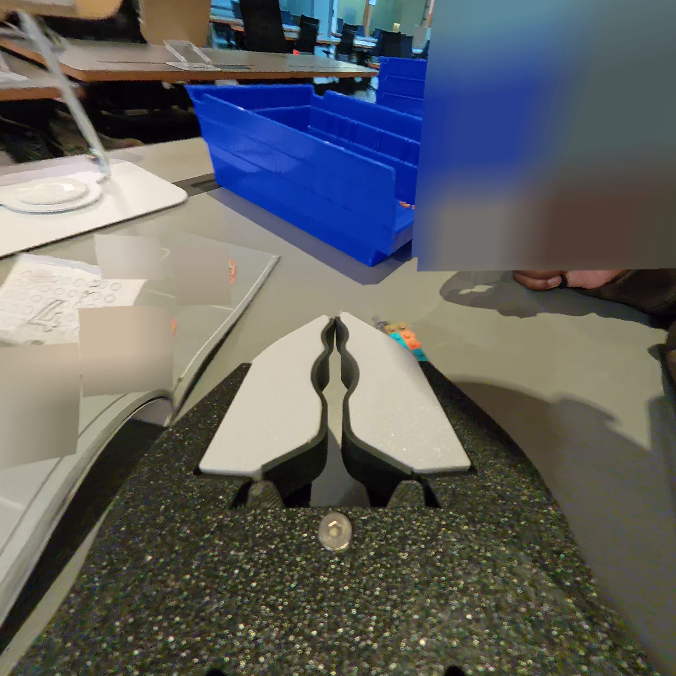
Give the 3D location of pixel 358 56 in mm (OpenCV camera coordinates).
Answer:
(367, -4922, 4965)

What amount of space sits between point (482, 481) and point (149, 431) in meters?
0.18

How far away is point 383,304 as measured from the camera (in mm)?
272

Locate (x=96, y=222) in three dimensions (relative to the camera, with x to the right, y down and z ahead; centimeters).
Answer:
(-24.9, -11.9, 29.2)

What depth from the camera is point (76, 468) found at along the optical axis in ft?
0.38

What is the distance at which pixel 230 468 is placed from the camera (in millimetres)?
64

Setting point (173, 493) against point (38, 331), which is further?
point (38, 331)

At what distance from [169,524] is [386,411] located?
54 mm

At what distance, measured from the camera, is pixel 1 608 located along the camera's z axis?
0.10 m

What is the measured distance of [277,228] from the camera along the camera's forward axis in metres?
0.34

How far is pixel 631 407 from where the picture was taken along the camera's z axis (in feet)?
0.75

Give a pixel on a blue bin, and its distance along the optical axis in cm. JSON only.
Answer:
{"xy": [303, 175], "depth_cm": 28.7}

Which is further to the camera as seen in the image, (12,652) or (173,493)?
(12,652)

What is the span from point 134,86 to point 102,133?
19.55 inches

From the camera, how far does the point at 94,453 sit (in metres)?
0.12

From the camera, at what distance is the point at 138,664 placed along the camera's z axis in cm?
3.7

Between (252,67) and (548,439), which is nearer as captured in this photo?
(548,439)

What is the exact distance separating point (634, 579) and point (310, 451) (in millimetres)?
209
